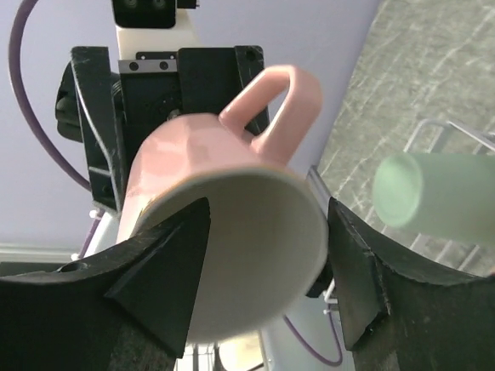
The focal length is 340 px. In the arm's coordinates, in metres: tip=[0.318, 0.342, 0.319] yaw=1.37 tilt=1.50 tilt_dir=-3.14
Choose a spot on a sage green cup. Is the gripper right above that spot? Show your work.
Sage green cup: at (469, 198)
Where the gripper would land: (273, 207)
Offset right in the image: about -0.035 m, ignoring height (the point only appears right of the landing spot because of the viewpoint)
Offset up in the image: about 0.040 m
Image right, in the arm's axes = (cos(yaw), sin(yaw)) = (cos(1.37), sin(1.37)) = (0.199, 0.980)
Image up, in the arm's axes = (-sin(yaw), cos(yaw)) = (-0.980, 0.199)
Move = offset right * image right + offset up * image up = -0.035 * (0.199, 0.980) + 0.040 * (-0.980, 0.199) = (-0.046, -0.026) m
Target = tip + move = (0.318, 0.342) + (-0.046, -0.026) = (0.272, 0.316) m
Distance to move = sqrt((-0.046)^2 + (-0.026)^2) = 0.053 m
Lined up (within 0.02 m)? 0.053 >= 0.02, so no
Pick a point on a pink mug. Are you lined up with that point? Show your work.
Pink mug: at (267, 241)
Where the gripper would land: (273, 207)
Offset right in the image: about -0.015 m
Offset up in the image: about -0.011 m
Image right, in the arm's axes = (cos(yaw), sin(yaw)) = (cos(1.37), sin(1.37)) = (0.199, 0.980)
Image up, in the arm's axes = (-sin(yaw), cos(yaw)) = (-0.980, 0.199)
Move = offset right * image right + offset up * image up = -0.015 * (0.199, 0.980) + (-0.011) * (-0.980, 0.199) = (0.008, -0.017) m
Target = tip + move = (0.318, 0.342) + (0.008, -0.017) = (0.326, 0.325) m
Distance to move = sqrt(0.008^2 + (-0.017)^2) = 0.019 m
Lined up (within 0.02 m)? 0.019 < 0.02, so yes
